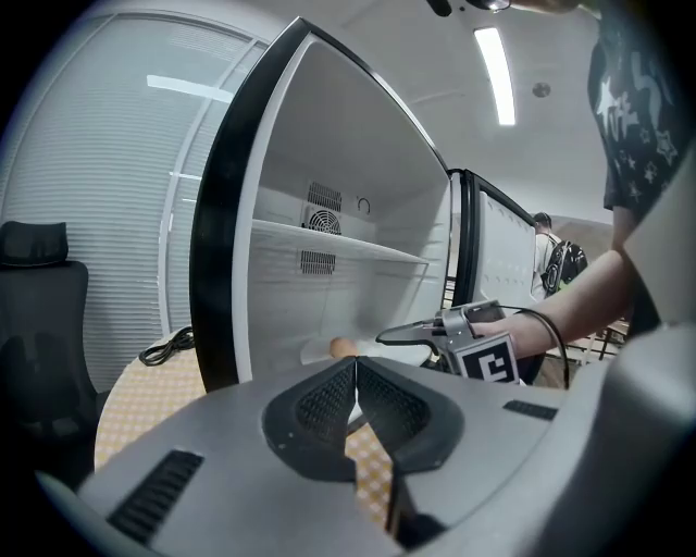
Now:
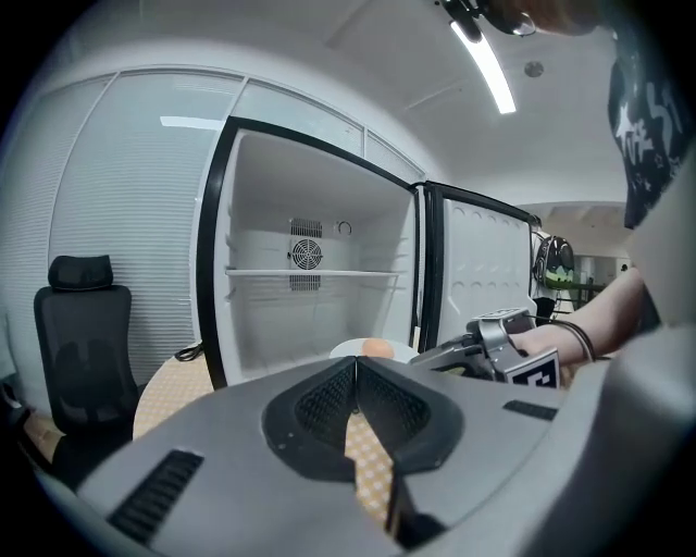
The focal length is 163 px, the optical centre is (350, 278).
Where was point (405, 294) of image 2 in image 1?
[435, 283]
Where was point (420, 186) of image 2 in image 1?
[456, 173]
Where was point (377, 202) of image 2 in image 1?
[412, 182]
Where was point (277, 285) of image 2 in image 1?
[287, 264]
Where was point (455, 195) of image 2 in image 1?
[487, 189]
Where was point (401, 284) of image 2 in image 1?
[432, 273]
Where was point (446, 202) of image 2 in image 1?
[482, 194]
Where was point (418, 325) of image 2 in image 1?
hidden
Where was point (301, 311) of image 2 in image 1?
[312, 299]
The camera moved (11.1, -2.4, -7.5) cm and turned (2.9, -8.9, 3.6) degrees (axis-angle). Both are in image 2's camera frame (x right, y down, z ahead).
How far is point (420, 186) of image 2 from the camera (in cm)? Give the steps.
In image 1: (456, 173)
Lens distortion: too large to triangulate
Estimated depth ≈ 34.6 cm
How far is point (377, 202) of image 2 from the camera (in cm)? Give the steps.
In image 1: (412, 182)
Lens distortion: too large to triangulate
Estimated depth ≈ 40.1 cm
